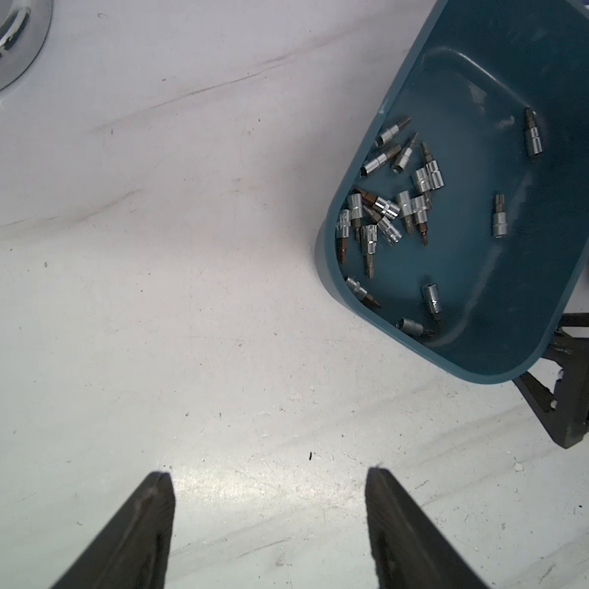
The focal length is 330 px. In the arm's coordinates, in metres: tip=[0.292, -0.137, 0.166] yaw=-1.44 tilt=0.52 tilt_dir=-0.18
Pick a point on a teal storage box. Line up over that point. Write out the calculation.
Teal storage box: pixel (500, 56)
Spot straight below the gripper: (217, 372)
Gap right in the image ~ 0.226 m
Gap up in the image ~ 0.236 m
Image right, in the arm's axes = (cos(yaw), sin(yaw)) = (cos(-1.44), sin(-1.44)) = (0.130, -0.991)
Image up, in the arm's axes = (-sin(yaw), cos(yaw)) = (0.991, 0.130)
Move = gap right * image right + gap up * image up = 0.226 * (0.130, -0.991) + 0.236 * (0.991, 0.130) = (0.263, -0.193) m
Goal = tip + move = (0.292, -0.137) + (0.263, -0.193) = (0.555, -0.330) m
Length of the move = sqrt(0.263**2 + (-0.193)**2) = 0.326 m
Already lined up (within 0.02 m)? 0.326 >= 0.02, so no
